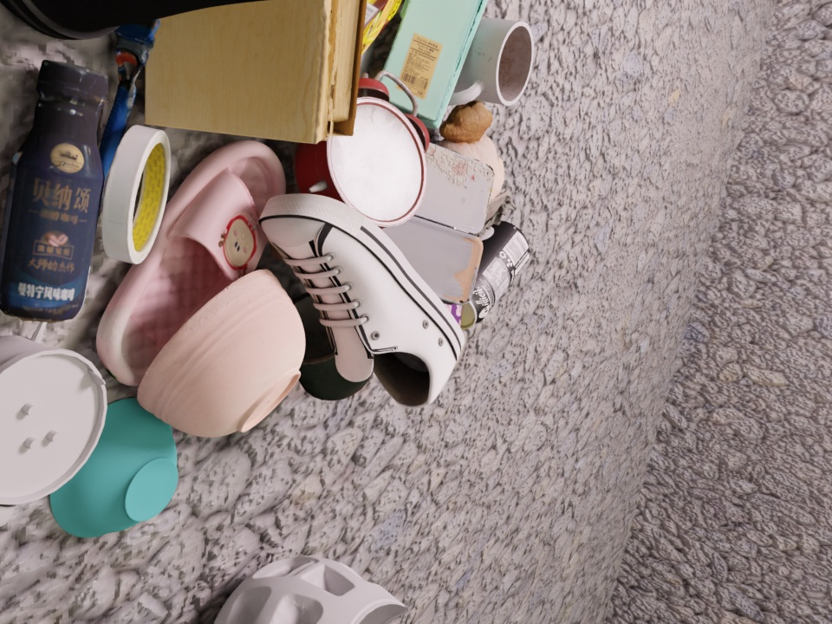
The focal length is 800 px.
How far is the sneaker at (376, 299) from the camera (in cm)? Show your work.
Edge pixels: (269, 199), (436, 398)
True size across the view ≈ 22.0 cm
Apparent size = √((436 - 269)² + (398 - 199)²) = 260 px
Depth = focal length × true size / apparent size = 800 × 22.0 / 260 = 67.7 cm
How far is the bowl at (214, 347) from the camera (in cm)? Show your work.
Edge pixels: (145, 409), (277, 278)
True size across the view ≈ 14.9 cm
Apparent size = √((277 - 145)² + (409 - 278)²) = 186 px
Depth = focal length × true size / apparent size = 800 × 14.9 / 186 = 64.1 cm
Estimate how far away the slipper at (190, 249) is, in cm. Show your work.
Edge pixels: (264, 143), (122, 383)
True size across the view ≈ 22.1 cm
Apparent size = √((264 - 122)² + (383 - 143)²) = 279 px
Depth = focal length × true size / apparent size = 800 × 22.1 / 279 = 63.4 cm
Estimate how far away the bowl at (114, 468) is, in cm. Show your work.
Edge pixels: (152, 414), (74, 536)
True size across the view ≈ 11.7 cm
Apparent size = √((152 - 74)² + (536 - 414)²) = 145 px
Depth = focal length × true size / apparent size = 800 × 11.7 / 145 = 64.6 cm
